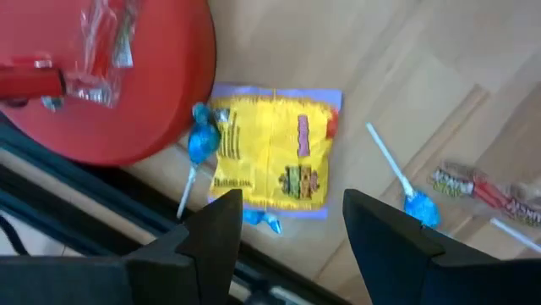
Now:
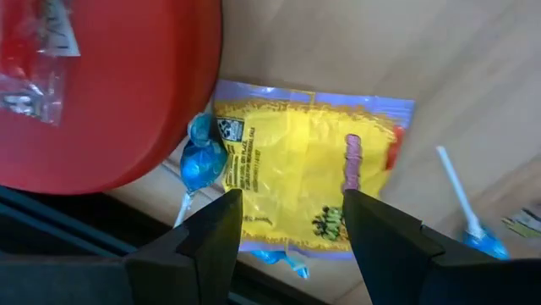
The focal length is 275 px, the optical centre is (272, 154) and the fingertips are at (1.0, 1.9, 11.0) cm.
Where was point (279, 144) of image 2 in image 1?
[253, 123]
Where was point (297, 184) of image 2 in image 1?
[266, 151]
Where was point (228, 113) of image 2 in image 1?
[220, 104]
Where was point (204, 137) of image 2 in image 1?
[203, 119]
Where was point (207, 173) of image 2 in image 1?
[206, 146]
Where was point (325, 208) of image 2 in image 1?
[286, 168]
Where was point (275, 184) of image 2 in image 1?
[251, 152]
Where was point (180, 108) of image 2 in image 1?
[187, 97]
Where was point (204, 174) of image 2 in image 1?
[204, 147]
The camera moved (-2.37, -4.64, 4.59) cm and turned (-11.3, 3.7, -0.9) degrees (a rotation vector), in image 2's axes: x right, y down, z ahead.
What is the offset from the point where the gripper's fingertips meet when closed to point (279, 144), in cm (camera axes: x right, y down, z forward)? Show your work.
In image 1: (253, 123)
Lens distortion: small
Without the rotation = (253, 123) rotated by (11.3, -3.7, 0.9) degrees = (235, 65)
Parallax in y = 65 - 144 = -79 px
Pixels from centre = 65 - 154 = -89 px
Depth = (focal length * move down - pixels from centre * move ahead) / parallax = (275 * (-4.64) - (-89) * 4.59) / (-79) = (-1276 - (-408.51)) / (-79) = -867.49 / (-79) = 11.0 cm
Right of the camera = (x - centre x) * depth / focal length = (279 - 272) * 11.0 / 275 = 0.3 cm
Down from the camera = (y - centre y) * depth / focal length = (144 - 154) * 11.0 / 275 = -0.4 cm
From the fingertips = (right, down, depth) - fingertips = (0.3, -0.4, 11.0) - (1.0, 1.9, 11.0) = (-0.7, -2.3, 0.0) cm
Between the fingers? no
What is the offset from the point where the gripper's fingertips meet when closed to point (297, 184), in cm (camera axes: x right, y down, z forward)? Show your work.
In image 1: (266, 151)
Lens distortion: small
Without the rotation = (266, 151) rotated by (11.3, -3.7, 0.9) degrees = (248, 96)
Parallax in y = 96 - 184 = -88 px
Pixels from centre = 96 - 154 = -58 px
Depth = (focal length * move down - pixels from centre * move ahead) / parallax = (275 * (-4.64) - (-58) * 4.59) / (-88) = (-1276 - (-266.22)) / (-88) = -1009.78 / (-88) = 11.5 cm
Right of the camera = (x - centre x) * depth / focal length = (297 - 272) * 11.5 / 275 = 1.0 cm
Down from the camera = (y - centre y) * depth / focal length = (184 - 154) * 11.5 / 275 = 1.3 cm
From the fingertips = (right, down, depth) - fingertips = (1.0, 1.3, 11.5) - (1.0, 1.9, 11.0) = (0.0, -0.6, 0.5) cm
Between the fingers? maybe
